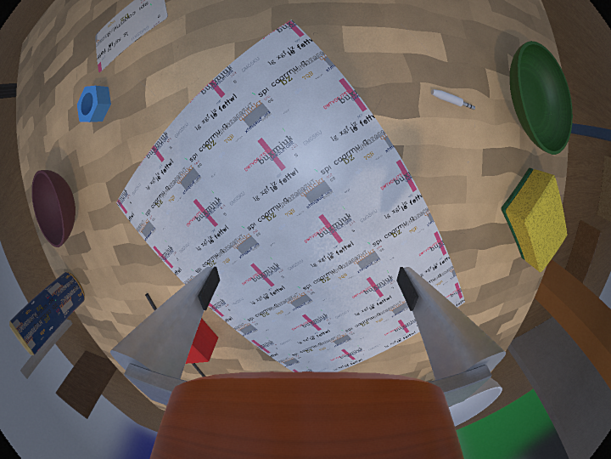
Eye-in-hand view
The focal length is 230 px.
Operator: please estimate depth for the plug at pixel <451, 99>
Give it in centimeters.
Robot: Estimated at 11.8 centimeters.
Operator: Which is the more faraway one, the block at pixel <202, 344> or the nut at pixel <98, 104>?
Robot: Farther: the block
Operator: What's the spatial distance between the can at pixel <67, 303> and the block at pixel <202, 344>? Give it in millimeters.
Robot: roughly 219 millimeters
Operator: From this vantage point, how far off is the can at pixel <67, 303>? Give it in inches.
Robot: That's 6.7 inches.
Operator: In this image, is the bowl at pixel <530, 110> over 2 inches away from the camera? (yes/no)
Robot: Yes
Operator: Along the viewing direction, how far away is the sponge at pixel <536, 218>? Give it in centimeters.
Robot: Roughly 11.9 centimeters from the viewpoint.
